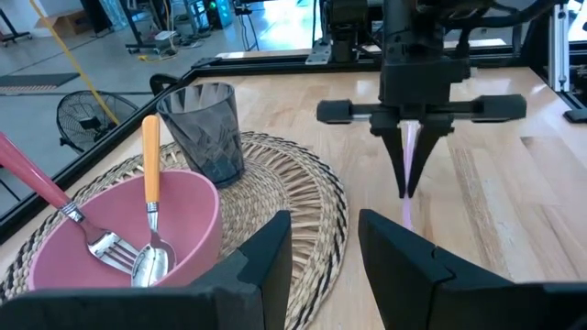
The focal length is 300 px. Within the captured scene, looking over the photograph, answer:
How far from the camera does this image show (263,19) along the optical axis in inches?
169.21

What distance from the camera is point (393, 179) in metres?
0.371

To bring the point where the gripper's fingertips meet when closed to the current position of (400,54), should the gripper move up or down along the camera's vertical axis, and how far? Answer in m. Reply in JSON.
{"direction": "up", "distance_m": 0.120}

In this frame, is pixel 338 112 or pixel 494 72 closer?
pixel 338 112

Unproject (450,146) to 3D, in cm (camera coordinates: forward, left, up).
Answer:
(40.8, -21.3, 3.0)

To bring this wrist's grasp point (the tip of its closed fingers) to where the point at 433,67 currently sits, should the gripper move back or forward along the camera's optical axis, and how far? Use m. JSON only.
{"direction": "forward", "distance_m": 0.125}

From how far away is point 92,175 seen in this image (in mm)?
453

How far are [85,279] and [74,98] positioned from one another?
1675mm

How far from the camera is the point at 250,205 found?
356 millimetres

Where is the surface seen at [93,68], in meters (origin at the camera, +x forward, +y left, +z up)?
(3.944, 2.722, 1.332)

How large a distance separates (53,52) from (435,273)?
20.161 ft

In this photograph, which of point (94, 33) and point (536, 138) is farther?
point (94, 33)

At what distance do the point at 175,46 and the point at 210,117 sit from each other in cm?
452.9

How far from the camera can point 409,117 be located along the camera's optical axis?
276 millimetres

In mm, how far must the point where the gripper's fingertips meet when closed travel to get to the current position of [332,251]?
196

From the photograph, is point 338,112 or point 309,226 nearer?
point 338,112

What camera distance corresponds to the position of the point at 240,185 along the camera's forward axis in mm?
387

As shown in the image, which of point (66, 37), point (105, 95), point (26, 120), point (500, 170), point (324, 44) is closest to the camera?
point (500, 170)

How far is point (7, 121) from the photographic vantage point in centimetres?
284.3

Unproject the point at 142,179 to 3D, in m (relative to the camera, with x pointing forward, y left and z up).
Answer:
(0.304, 0.158, -0.012)

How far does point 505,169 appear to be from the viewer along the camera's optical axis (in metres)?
0.360

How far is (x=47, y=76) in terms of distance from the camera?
147.78 inches

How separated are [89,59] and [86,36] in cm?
116.5

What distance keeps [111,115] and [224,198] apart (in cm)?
133.8

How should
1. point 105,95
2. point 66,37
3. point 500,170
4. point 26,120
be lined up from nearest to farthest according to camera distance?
1. point 500,170
2. point 105,95
3. point 26,120
4. point 66,37

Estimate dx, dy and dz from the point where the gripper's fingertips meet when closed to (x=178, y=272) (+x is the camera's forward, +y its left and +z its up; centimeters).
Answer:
(9.8, 9.3, -5.5)

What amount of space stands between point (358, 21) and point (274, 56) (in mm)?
227
